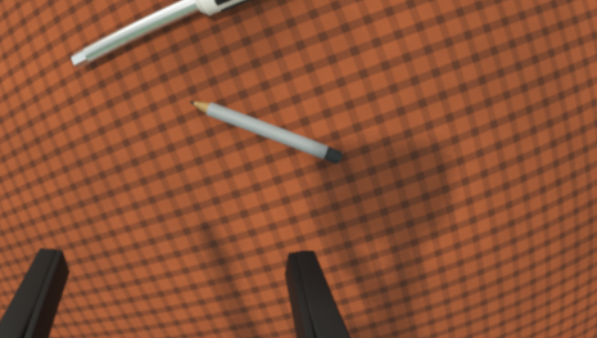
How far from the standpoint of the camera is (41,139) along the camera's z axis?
225 millimetres

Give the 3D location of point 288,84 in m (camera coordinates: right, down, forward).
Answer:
(-0.005, -0.045, 0.212)

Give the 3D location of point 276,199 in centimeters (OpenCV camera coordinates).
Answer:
(-1.3, 1.8, 23.0)

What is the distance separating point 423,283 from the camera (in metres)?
0.243

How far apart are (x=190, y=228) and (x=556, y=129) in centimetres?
23.7

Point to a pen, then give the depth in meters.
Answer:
(270,131), 0.211 meters

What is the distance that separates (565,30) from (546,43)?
1.8 centimetres

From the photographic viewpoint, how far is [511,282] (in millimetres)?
242

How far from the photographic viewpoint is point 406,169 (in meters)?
0.223

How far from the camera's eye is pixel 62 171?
9.08 inches

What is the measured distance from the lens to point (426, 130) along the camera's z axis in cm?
21.6

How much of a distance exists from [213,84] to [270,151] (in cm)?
4.9

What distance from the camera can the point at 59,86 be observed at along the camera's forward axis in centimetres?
21.4

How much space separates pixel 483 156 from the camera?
0.219 metres
